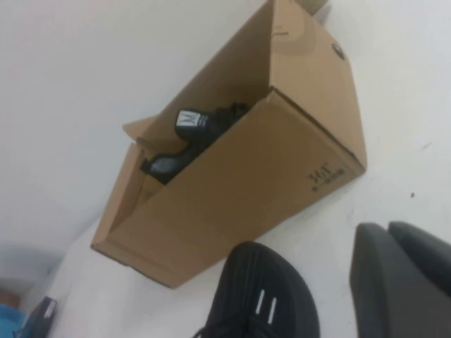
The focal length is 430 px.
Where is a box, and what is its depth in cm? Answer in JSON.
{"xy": [246, 183], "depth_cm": 41.4}
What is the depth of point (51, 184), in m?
1.038
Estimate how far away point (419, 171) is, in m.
0.346
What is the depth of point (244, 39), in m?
0.509
